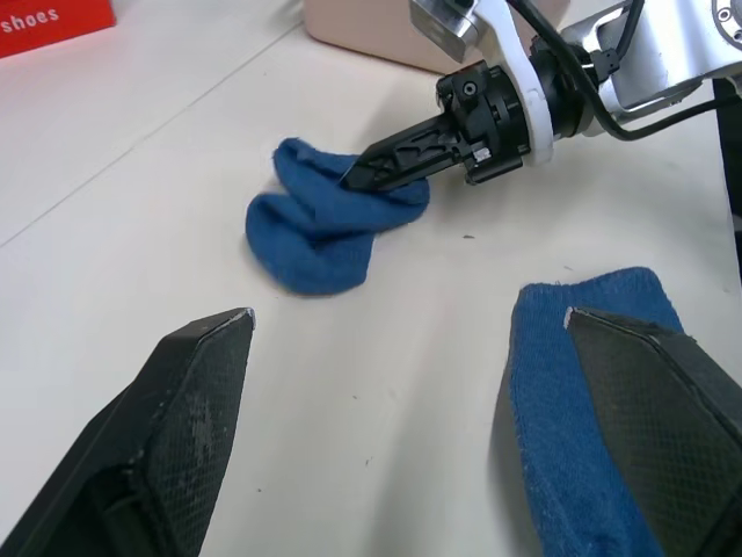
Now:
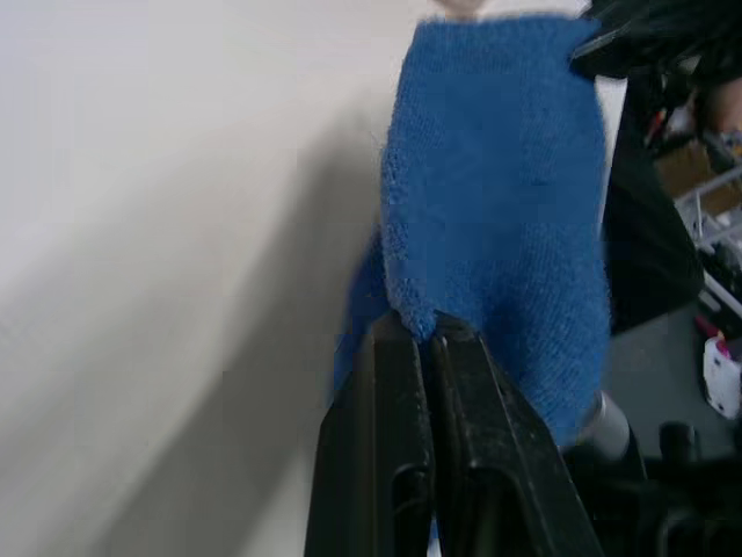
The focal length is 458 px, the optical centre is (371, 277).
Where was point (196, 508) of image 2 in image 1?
out of view
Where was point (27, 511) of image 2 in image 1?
out of view
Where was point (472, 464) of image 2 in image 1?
on the gripper
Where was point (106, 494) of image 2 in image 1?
out of view
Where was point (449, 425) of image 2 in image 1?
on the gripper
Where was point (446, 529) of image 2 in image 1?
on the gripper
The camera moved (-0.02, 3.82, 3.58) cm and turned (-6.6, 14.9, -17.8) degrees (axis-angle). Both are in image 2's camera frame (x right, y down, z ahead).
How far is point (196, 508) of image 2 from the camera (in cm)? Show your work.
In image 1: out of view, so can't triangulate
Estimated depth ≈ 12.8 cm
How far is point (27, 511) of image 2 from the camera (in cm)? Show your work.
In image 1: out of view, so can't triangulate
Estimated depth ≈ 11.3 cm
